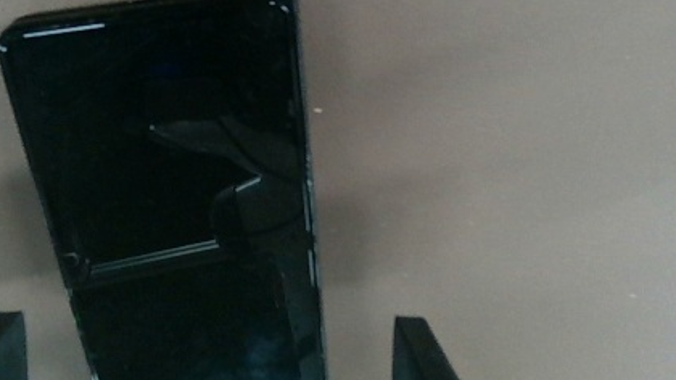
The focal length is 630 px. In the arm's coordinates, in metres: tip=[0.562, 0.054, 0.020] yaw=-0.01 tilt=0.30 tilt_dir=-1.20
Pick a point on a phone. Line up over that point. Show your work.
Phone: pixel (160, 200)
Where the gripper would land: (211, 289)
Offset right in the picture ≈ -0.012 m
Offset up in the picture ≈ 0.032 m
Picture right, in the arm's axes = (cos(yaw), sin(yaw)) = (cos(-0.01), sin(-0.01)) = (1.000, -0.010)
Picture up, in the arm's axes = (-sin(yaw), cos(yaw)) = (0.010, 1.000)
Move = offset right × picture right + offset up × picture up = -0.012 × (1.000, -0.010) + 0.032 × (0.010, 1.000) = (-0.012, 0.032) m
Goal = tip + move = (0.562, 0.054) + (-0.012, 0.032) = (0.550, 0.086) m
Length of the move = √((-0.012)² + 0.032²) = 0.034 m
Already lined up (within 0.02 m)? 0.034 ≥ 0.02, so no
